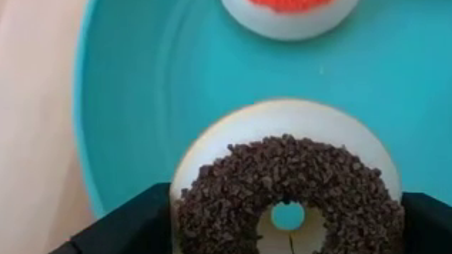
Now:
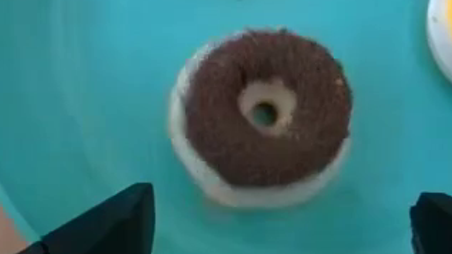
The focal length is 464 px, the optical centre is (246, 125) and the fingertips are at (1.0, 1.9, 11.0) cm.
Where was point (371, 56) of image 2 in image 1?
[447, 126]
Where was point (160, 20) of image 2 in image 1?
[251, 95]
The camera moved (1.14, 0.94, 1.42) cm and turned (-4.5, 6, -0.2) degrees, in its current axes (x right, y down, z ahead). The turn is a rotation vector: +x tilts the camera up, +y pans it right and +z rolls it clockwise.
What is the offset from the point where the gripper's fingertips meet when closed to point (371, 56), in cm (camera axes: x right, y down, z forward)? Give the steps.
Same point in image 1: (447, 126)
Lens distortion: small
With the camera's turn undone = (447, 126) rotated by (4.5, -6, 0.2) degrees = (392, 91)
Parallax in y = 91 - 56 = 35 px
Pixels from centre = 91 - 125 = -34 px
Depth = (focal length × move down - pixels from centre × move ahead) / parallax = (464 × 0.94 - (-34) × 1.42) / 35 = (436.16 - (-48.28)) / 35 = 484.44 / 35 = 13.8 cm
Right of the camera = (x - centre x) × depth / focal length = (371 - 246) × 13.8 / 464 = 3.7 cm
Down from the camera = (y - centre y) × depth / focal length = (56 - 125) × 13.8 / 464 = -2.1 cm
Offset = (right, down, depth) - fingertips = (3.7, -2.1, 13.8) - (1.0, 1.9, 11.0) = (2.7, -4.0, 2.8) cm
Would closing now pinch that exact spot? no
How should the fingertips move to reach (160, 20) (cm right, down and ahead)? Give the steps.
Same point in image 1: (251, 95)
Lens distortion: small
With the camera's turn undone = (251, 95) rotated by (4.5, -6, 0.2) degrees = (202, 58)
Parallax in x = 202 - 160 = 42 px
Pixels from centre = 202 - 246 = -44 px
Depth = (focal length × move right - pixels from centre × move ahead) / parallax = (464 × 1.14 - (-44) × 1.42) / 42 = (528.96 - (-62.48)) / 42 = 591.44 / 42 = 14.1 cm
Right of the camera = (x - centre x) × depth / focal length = (160 - 246) × 14.1 / 464 = -2.6 cm
Down from the camera = (y - centre y) × depth / focal length = (20 - 125) × 14.1 / 464 = -3.2 cm
Offset = (right, down, depth) - fingertips = (-2.6, -3.2, 14.1) - (1.0, 1.9, 11.0) = (-3.6, -5.1, 3.1) cm
Would closing now pinch that exact spot? no
